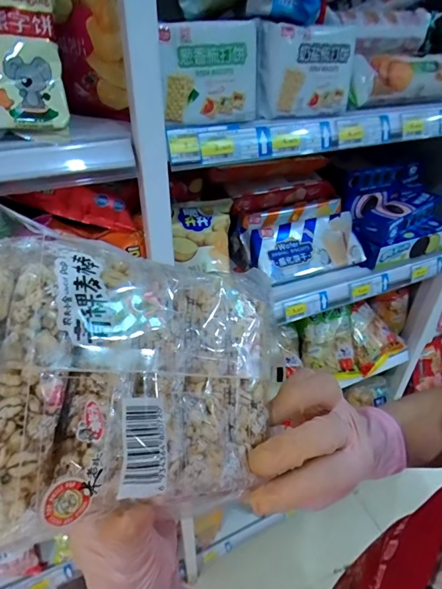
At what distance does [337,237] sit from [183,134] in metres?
0.402

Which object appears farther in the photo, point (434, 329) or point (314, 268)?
point (434, 329)

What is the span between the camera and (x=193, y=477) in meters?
0.176

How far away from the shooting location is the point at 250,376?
21.1 cm

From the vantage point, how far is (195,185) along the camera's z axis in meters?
0.709

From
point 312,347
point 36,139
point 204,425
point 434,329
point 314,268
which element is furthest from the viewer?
point 434,329

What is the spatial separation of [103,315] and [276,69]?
423mm

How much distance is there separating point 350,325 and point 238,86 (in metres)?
0.647

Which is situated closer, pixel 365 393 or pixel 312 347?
pixel 312 347

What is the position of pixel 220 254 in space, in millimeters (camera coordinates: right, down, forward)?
(-1, -64, 616)

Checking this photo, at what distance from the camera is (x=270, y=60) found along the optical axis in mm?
448

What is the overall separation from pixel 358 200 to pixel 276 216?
20.8 centimetres

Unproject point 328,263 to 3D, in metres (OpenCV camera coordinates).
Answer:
(0.203, -0.059, 0.721)

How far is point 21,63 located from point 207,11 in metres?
0.218

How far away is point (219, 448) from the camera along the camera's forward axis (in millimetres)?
187

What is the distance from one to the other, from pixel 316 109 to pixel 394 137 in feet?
0.485

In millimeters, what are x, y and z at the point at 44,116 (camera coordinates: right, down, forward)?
(-181, -183, 391)

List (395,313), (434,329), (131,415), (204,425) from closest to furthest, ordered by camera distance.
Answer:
(131,415)
(204,425)
(395,313)
(434,329)

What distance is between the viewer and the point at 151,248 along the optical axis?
496 mm

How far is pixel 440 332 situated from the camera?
3.748ft

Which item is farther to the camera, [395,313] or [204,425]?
[395,313]

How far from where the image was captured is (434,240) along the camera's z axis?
0.789 m

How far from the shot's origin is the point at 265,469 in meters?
0.190
